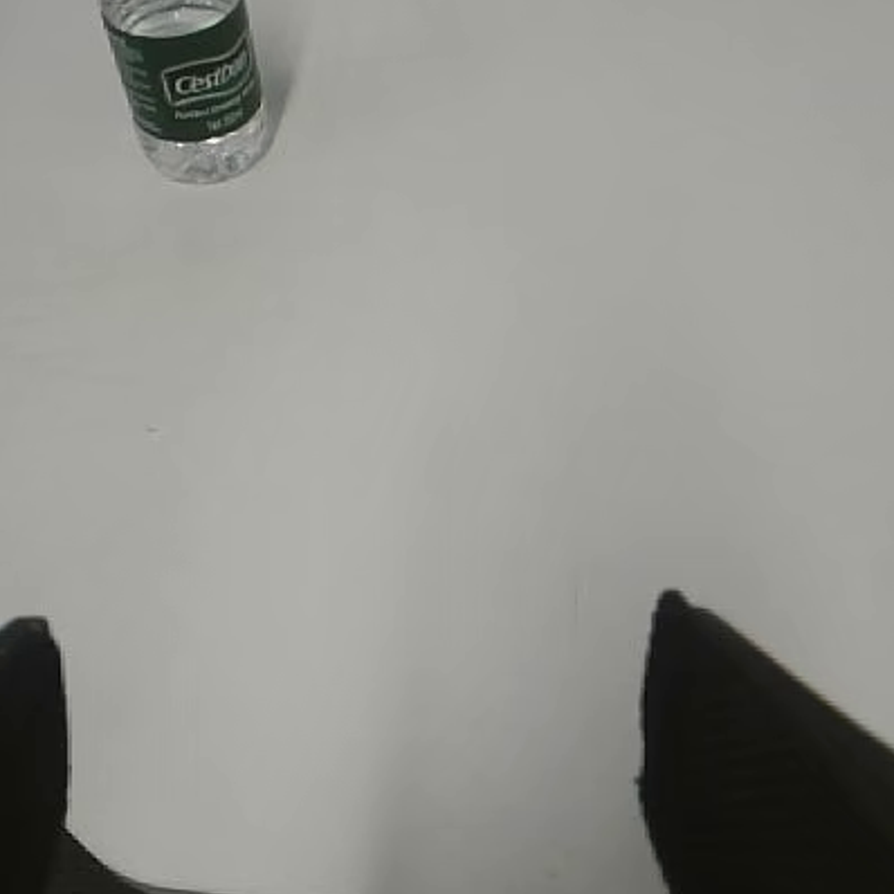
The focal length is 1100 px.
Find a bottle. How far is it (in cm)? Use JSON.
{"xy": [180, 64], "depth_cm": 44.4}
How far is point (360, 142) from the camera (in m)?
0.506
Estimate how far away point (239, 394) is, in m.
0.425
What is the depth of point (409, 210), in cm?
47.8
